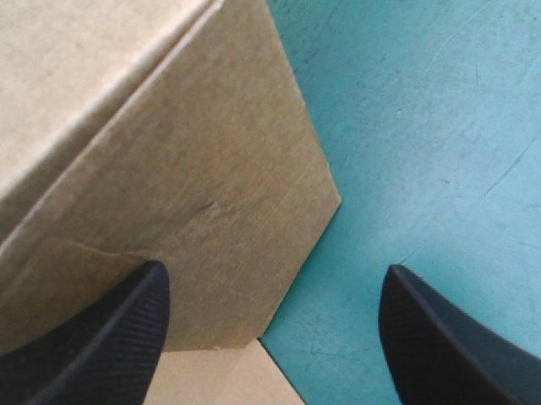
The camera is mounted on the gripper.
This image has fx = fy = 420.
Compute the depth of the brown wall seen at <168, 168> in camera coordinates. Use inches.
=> 4.1 inches
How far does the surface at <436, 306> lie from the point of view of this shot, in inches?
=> 3.7 inches
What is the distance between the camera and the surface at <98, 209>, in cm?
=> 9.2 centimeters
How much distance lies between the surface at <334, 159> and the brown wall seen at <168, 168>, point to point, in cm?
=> 17.1 centimeters
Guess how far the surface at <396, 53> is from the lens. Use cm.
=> 25.9 centimeters
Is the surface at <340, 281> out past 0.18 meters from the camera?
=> yes
